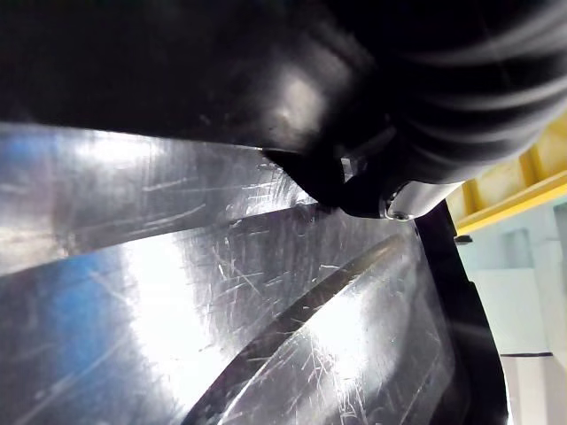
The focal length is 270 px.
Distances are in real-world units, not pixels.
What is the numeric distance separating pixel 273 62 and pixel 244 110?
1.4cm

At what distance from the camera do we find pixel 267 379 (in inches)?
3.40

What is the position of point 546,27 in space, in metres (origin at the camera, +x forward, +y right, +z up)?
(0.039, 0.039, 0.029)

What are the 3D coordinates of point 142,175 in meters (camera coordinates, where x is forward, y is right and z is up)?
(0.062, -0.034, 0.010)

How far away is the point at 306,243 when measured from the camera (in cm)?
10.1

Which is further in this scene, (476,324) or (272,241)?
(476,324)

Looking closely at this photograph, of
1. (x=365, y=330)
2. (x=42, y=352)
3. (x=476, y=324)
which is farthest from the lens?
(x=476, y=324)

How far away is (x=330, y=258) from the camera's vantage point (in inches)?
4.32

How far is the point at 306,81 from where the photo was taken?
0.069 m

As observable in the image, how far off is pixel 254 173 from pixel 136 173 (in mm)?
33

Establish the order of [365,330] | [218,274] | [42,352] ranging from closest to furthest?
[42,352]
[218,274]
[365,330]

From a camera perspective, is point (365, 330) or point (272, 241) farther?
point (365, 330)

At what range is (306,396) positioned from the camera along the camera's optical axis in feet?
0.310

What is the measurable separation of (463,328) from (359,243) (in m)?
0.145

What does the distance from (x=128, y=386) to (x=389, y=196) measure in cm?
8.9

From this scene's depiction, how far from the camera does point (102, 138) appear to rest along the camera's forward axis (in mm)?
58

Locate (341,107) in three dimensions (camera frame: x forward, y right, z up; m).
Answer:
(0.079, 0.015, 0.033)

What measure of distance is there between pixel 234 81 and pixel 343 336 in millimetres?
96

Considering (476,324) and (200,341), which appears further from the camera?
(476,324)

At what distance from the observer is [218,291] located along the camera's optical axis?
73 mm

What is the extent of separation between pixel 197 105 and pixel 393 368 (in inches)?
5.27

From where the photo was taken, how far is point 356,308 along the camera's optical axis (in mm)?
116

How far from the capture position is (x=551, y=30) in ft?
0.129
